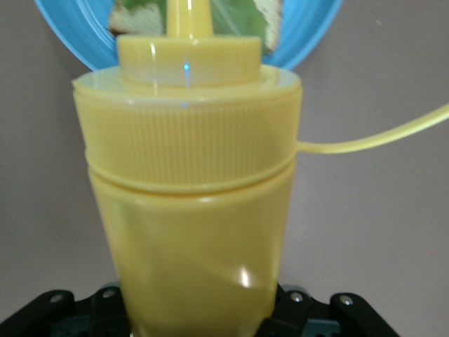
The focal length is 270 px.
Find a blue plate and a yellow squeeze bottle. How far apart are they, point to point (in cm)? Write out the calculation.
Blue plate: pixel (78, 21), depth ≈ 17.1 cm
Yellow squeeze bottle: pixel (189, 126), depth ≈ 6.7 cm
Difference across the image ≈ 11.9 cm
Depth difference = 17.1 − 6.7 = 10.4 cm
Total distance = √(difference across the image² + depth difference²) = √(11.9² + 10.4²) = 15.8 cm
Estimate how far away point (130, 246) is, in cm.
8.2
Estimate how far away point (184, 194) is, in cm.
7.4
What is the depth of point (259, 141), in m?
0.08
